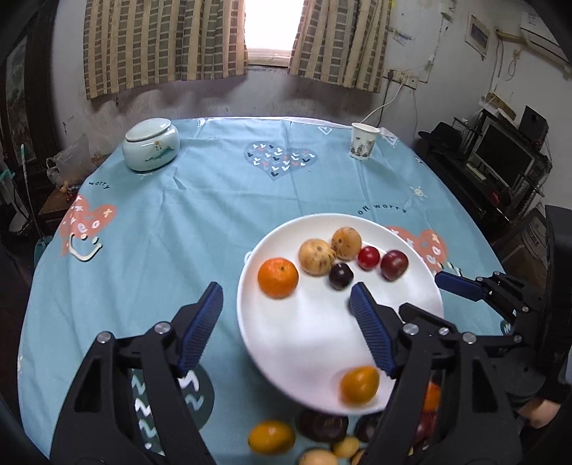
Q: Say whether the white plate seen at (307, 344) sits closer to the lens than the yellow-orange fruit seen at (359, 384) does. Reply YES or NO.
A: NO
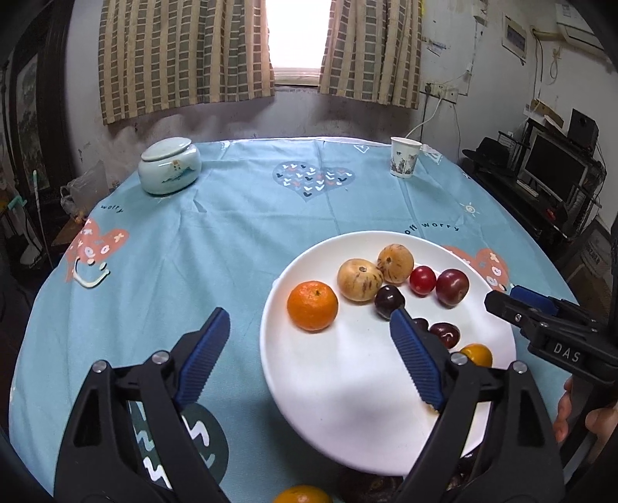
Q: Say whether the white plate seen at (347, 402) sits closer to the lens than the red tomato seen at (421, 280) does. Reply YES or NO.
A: YES
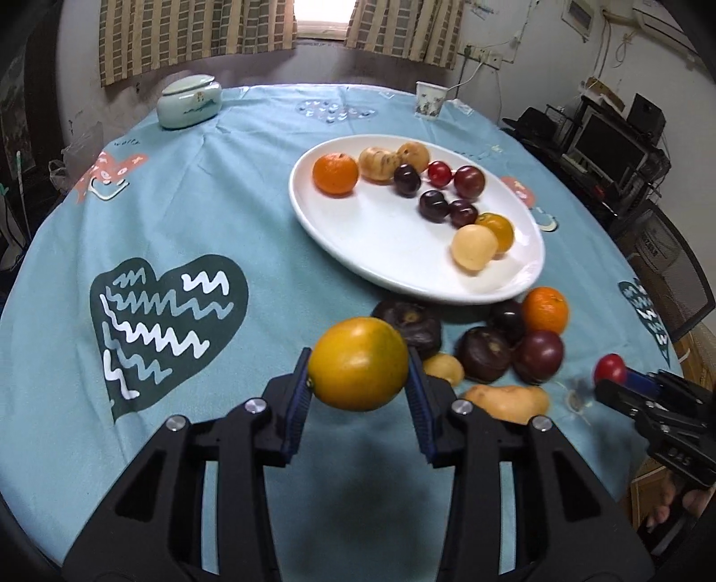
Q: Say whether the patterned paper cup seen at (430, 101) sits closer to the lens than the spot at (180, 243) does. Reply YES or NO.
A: NO
